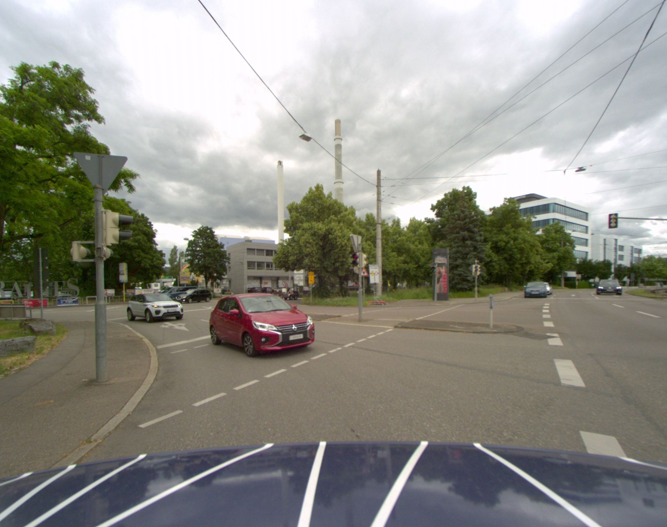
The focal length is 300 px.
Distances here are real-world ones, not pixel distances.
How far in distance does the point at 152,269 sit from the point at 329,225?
28875 mm

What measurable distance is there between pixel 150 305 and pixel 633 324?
2087 cm

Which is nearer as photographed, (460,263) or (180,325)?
(180,325)

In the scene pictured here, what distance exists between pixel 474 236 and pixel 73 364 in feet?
114

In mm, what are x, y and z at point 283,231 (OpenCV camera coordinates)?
(-6330, -3885, 37790)

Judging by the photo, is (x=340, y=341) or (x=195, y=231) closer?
(x=340, y=341)

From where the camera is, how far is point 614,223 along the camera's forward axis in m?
21.9

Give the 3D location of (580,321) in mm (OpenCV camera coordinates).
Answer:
(8715, 2093, 10823)

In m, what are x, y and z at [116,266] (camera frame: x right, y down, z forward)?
(-28.88, 0.43, 38.92)

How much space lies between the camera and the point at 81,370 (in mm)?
6078

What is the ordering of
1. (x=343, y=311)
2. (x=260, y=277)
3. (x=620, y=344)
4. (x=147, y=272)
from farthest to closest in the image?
(x=260, y=277)
(x=147, y=272)
(x=343, y=311)
(x=620, y=344)

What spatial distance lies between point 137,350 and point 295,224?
2922cm

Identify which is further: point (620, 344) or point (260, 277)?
point (260, 277)

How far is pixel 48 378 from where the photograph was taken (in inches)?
212

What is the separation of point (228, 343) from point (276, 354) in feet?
6.35

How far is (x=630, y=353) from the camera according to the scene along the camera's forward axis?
20.0 feet

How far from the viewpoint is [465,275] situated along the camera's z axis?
33.2 m

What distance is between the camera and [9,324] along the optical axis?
1578 centimetres

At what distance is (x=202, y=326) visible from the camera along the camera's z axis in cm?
1408

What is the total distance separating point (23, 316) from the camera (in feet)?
62.1

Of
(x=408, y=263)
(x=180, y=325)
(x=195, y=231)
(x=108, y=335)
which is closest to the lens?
(x=108, y=335)

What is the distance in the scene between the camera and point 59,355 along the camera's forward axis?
7512 mm

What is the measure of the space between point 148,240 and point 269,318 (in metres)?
46.9
